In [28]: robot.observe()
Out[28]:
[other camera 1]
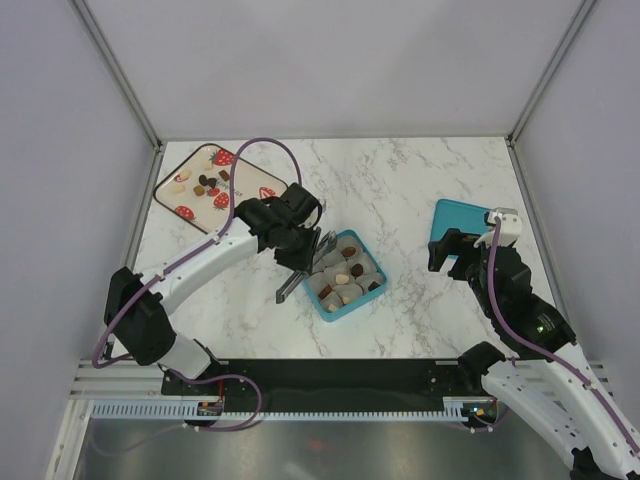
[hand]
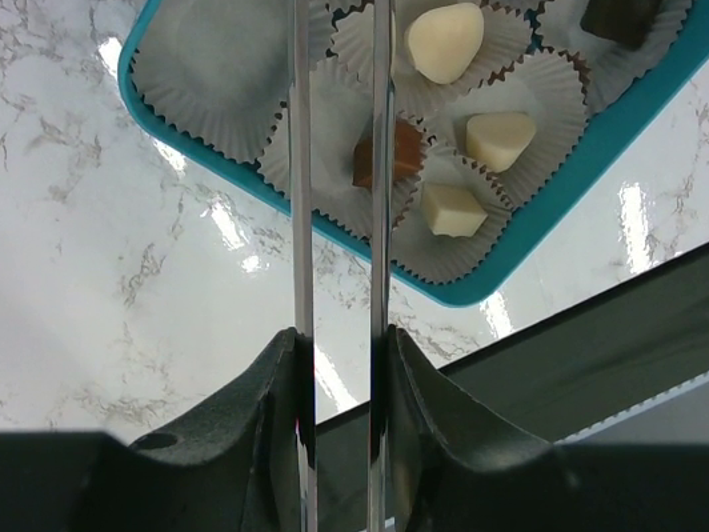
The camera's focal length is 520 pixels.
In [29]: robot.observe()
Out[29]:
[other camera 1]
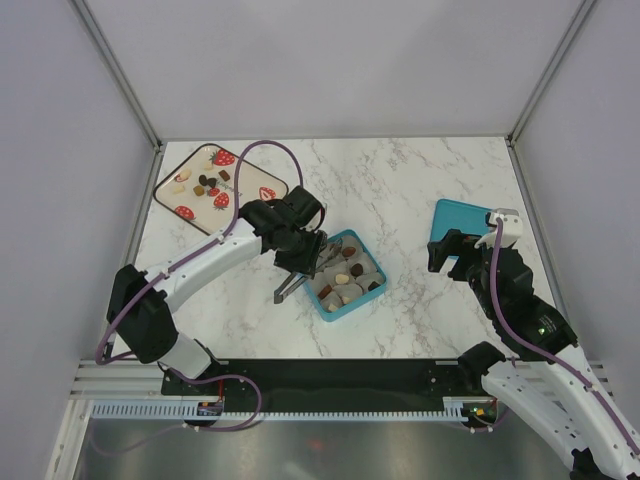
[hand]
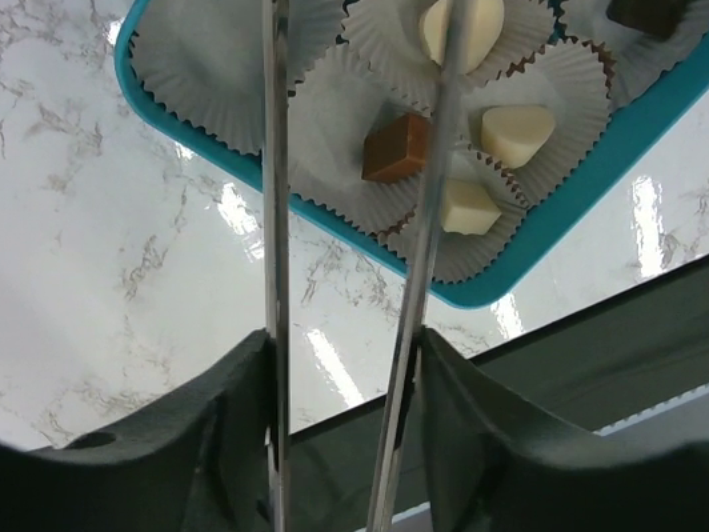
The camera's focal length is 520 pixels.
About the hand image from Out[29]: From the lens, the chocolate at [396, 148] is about 22.0 cm away.
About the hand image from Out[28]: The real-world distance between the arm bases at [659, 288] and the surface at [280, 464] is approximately 33.6 cm.
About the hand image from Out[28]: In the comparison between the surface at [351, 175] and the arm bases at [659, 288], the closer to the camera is the surface at [351, 175].
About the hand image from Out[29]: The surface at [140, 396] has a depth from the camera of 30.5 cm.
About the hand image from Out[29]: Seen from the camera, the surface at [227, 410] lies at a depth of 9.1 cm.
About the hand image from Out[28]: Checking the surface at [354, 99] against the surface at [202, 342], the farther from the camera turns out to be the surface at [202, 342].
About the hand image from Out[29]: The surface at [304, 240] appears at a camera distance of 27.2 cm.
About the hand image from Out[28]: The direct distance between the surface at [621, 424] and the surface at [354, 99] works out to 34.2 cm.
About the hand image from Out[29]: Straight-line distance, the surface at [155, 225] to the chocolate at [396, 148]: 12.3 cm.
